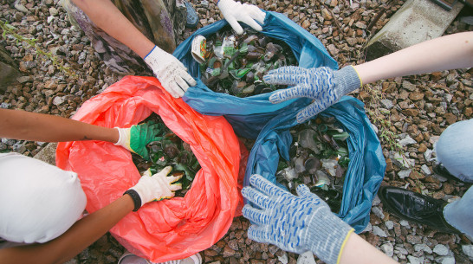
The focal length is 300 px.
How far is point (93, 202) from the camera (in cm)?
84.4
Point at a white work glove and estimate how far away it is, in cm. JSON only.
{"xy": [154, 187], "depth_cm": 83.4}
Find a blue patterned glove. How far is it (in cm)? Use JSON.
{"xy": [313, 86], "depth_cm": 74.6}
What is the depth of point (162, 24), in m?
0.913
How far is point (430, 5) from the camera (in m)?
1.027
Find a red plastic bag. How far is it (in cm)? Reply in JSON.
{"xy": [122, 173], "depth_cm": 88.9}
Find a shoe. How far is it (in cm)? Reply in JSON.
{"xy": [416, 208], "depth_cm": 87.6}
